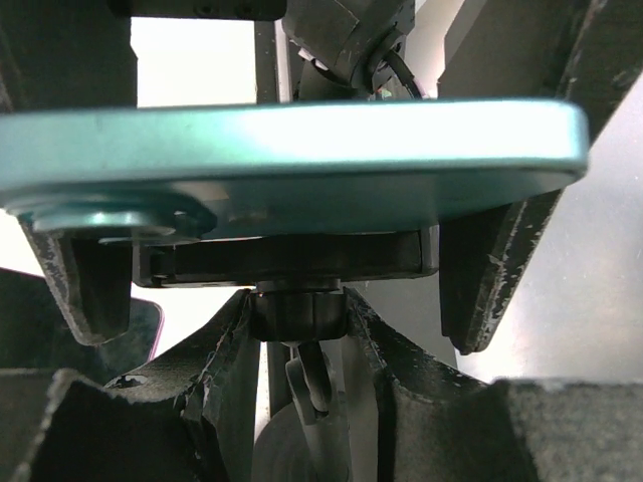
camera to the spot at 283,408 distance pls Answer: 30 cm
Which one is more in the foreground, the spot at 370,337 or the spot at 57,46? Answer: The spot at 57,46
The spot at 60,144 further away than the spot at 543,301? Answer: No
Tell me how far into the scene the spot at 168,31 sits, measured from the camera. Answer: 41 cm
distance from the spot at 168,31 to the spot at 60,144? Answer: 42 cm
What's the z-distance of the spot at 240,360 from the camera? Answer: 8 cm
